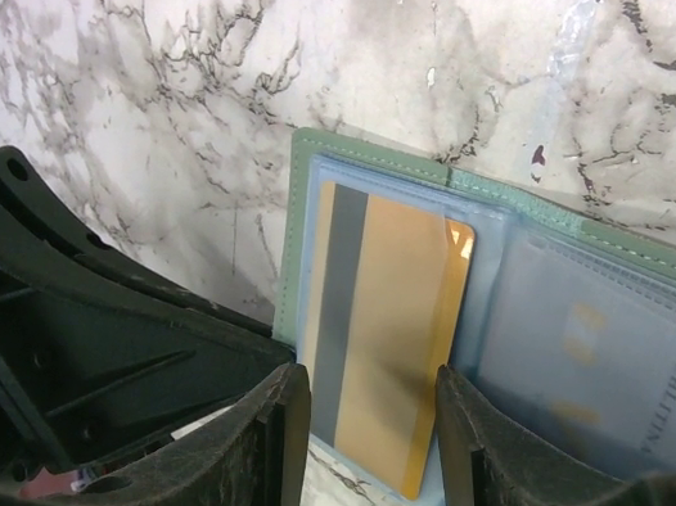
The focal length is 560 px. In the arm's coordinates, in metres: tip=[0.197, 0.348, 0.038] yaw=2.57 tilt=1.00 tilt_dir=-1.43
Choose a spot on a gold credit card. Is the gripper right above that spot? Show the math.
Gold credit card: at (387, 330)
Spot straight below the gripper: (408, 367)
Gap right in the picture ≈ -0.007 m
Gap up in the picture ≈ 0.010 m
Picture right, in the arm's axes = (cos(yaw), sin(yaw)) = (cos(2.57), sin(2.57)) = (-0.841, 0.541)
Picture up, in the arm's axes = (-sin(yaw), cos(yaw)) = (-0.541, -0.841)
Move = gap right * picture right + gap up * picture up = -0.007 * (-0.841, 0.541) + 0.010 * (-0.541, -0.841) = (0.000, -0.012) m
Goal = tip + move = (0.197, 0.348) + (0.000, -0.012) = (0.197, 0.336) m
Distance to move = sqrt(0.000^2 + (-0.012)^2) = 0.012 m
Lined up (within 0.02 m)? 0.012 < 0.02, so yes
